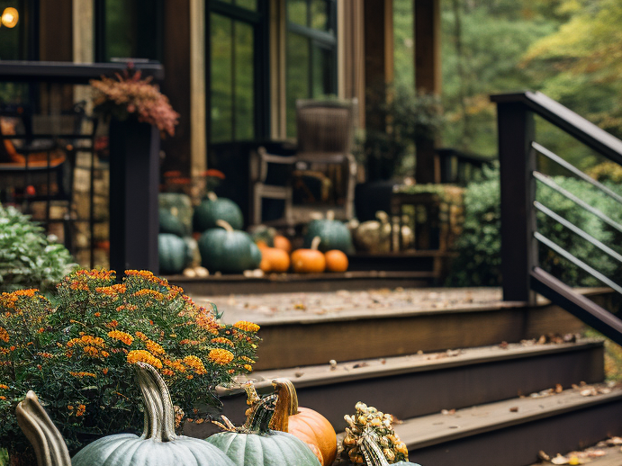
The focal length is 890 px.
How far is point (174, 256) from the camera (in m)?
6.21
